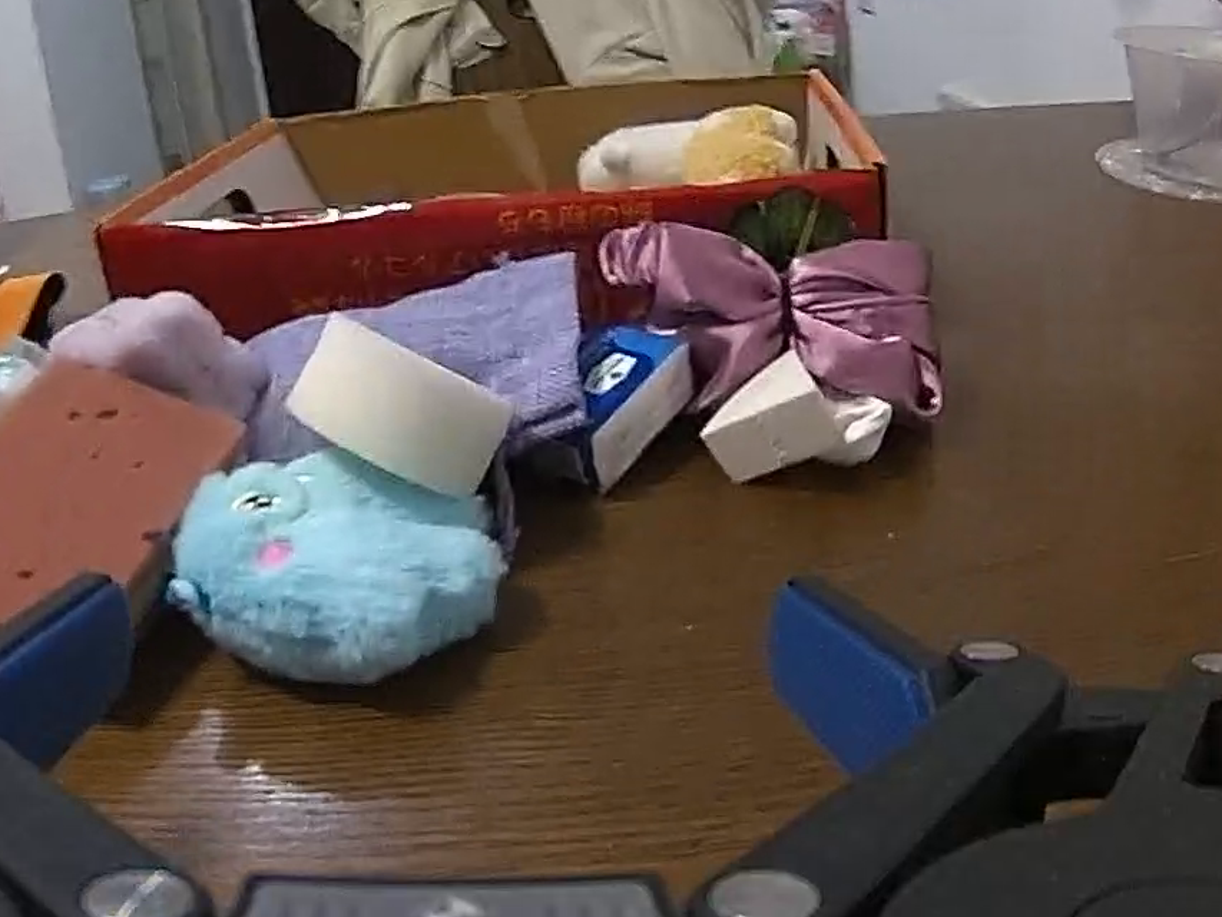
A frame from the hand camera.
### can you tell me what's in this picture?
a gripper with its jaws open faces a brown wooden table with a fluffy light blue toy, a shiny purple bow, some pale blocks and other soft items in front of an open red cardboard box.

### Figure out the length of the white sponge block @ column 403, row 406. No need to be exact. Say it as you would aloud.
six centimetres

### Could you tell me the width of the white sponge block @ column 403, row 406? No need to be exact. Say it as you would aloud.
three centimetres

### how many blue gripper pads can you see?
two

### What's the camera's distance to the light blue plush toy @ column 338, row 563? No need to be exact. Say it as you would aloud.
twenty-six centimetres

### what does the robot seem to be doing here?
probably picking up items and putting them in a box

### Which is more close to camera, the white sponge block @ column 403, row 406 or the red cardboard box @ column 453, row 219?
the white sponge block

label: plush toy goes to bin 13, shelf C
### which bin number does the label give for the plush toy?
bin 13

